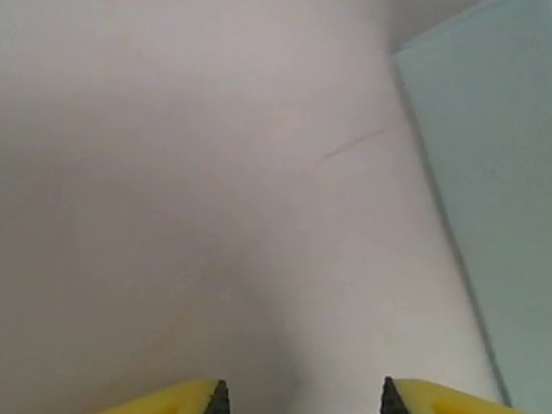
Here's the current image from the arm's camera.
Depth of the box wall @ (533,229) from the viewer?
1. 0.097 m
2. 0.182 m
1. 0.097 m
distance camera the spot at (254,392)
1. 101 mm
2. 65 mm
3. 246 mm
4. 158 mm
1. 101 mm
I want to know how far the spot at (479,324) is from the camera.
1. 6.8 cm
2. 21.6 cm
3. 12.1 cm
3. 12.1 cm
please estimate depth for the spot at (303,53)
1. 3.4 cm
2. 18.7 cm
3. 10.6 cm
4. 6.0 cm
3. 10.6 cm
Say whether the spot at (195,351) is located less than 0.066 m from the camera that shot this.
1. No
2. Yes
1. No
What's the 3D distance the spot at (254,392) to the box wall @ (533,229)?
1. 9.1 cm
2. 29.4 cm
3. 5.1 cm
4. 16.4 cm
3. 5.1 cm
